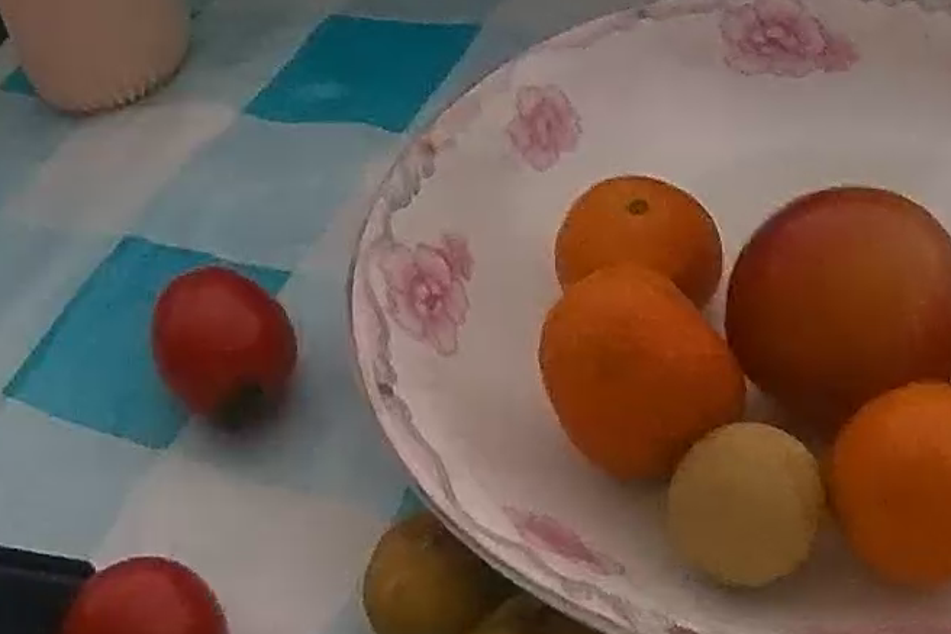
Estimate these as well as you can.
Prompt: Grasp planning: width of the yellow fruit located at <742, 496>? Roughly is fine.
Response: My estimate is 24 mm.

